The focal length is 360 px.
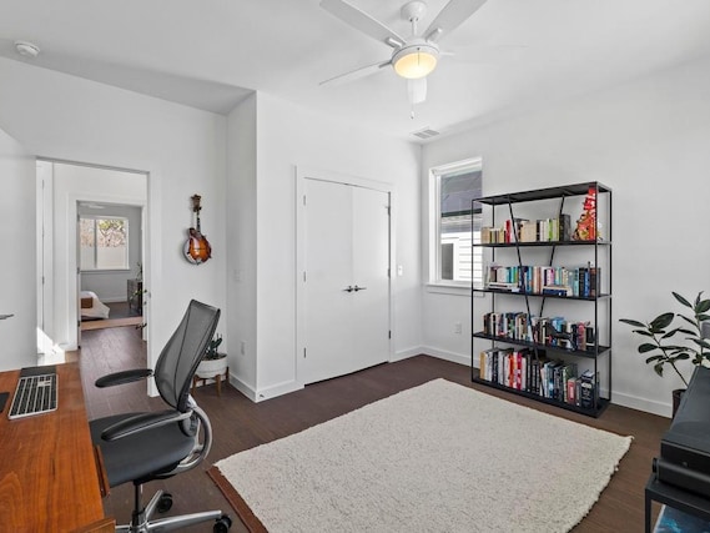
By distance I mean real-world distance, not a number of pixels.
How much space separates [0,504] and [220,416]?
222cm

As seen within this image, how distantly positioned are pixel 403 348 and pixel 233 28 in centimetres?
357

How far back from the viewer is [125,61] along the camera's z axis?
8.60 feet

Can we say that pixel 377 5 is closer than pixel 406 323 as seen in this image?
Yes

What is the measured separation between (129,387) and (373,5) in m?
3.69

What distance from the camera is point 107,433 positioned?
3.79ft

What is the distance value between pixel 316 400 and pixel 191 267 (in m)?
1.72

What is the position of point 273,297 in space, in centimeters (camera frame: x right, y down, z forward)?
(-74, 28, 326)

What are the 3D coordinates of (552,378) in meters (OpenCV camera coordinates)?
(1.68, 0.96, 3.12)

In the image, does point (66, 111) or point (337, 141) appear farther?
point (337, 141)

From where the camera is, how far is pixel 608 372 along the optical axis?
3126 millimetres

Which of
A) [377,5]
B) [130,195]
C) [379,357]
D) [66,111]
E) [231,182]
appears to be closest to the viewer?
[377,5]

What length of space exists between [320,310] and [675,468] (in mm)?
2806

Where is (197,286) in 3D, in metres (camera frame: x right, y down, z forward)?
(-1.53, 0.19, 3.50)

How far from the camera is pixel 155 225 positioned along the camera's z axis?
126 inches

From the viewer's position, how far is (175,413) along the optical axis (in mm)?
1379

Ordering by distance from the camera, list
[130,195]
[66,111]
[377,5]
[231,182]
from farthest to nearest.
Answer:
[130,195], [231,182], [66,111], [377,5]

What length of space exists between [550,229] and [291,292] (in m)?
2.38

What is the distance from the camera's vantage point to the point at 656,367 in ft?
8.58

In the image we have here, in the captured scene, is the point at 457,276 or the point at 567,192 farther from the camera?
the point at 457,276

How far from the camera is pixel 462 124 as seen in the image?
12.8 feet

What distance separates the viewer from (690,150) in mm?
2749

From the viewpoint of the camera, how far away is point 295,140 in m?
3.40
